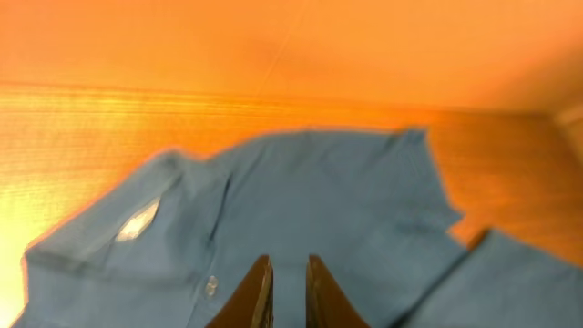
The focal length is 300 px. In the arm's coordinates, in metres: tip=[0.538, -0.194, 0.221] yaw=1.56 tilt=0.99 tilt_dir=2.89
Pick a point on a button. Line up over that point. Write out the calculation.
Button: pixel (211, 284)
Going straight down, the gripper lands at: (206, 303)
Gap right in the picture: about 0.003 m
Gap up in the picture: about 0.017 m
Picture right, in the arm's axes = (cos(yaw), sin(yaw)) = (cos(1.56), sin(1.56)) = (0.011, 1.000)
Picture up, in the arm's axes = (-sin(yaw), cos(yaw)) = (-1.000, 0.011)
Move = gap right * picture right + gap up * picture up = 0.003 * (0.011, 1.000) + 0.017 * (-1.000, 0.011) = (-0.017, 0.003) m
New position = tip + move = (0.538, -0.194) + (-0.017, 0.003) = (0.521, -0.191) m
Length of the move = sqrt((-0.017)^2 + 0.003^2) = 0.017 m
Lined up already (within 0.02 m)? 0.017 < 0.02, so yes
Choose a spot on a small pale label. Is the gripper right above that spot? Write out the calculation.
Small pale label: pixel (137, 221)
Going straight down, the gripper lands at: (206, 303)
Gap right in the picture: about -0.078 m
Gap up in the picture: about 0.071 m
Picture right, in the arm's axes = (cos(yaw), sin(yaw)) = (cos(1.56), sin(1.56)) = (0.011, 1.000)
Picture up, in the arm's axes = (-sin(yaw), cos(yaw)) = (-1.000, 0.011)
Move = gap right * picture right + gap up * picture up = -0.078 * (0.011, 1.000) + 0.071 * (-1.000, 0.011) = (-0.072, -0.077) m
New position = tip + move = (0.538, -0.194) + (-0.072, -0.077) = (0.466, -0.271) m
Length of the move = sqrt((-0.072)^2 + (-0.077)^2) = 0.105 m
Lined up (within 0.02 m)? 0.105 >= 0.02, so no
